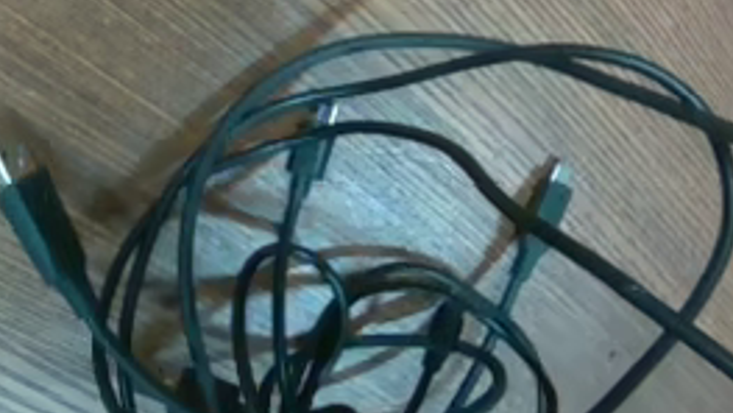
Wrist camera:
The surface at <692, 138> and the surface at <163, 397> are twenty-one centimetres apart.
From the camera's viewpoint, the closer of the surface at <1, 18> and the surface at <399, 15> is the surface at <1, 18>.
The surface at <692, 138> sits thirty-four centimetres from the camera.
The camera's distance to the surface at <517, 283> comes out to thirty-two centimetres.
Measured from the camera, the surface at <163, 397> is twenty-five centimetres away.
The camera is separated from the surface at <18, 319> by twenty-three centimetres.
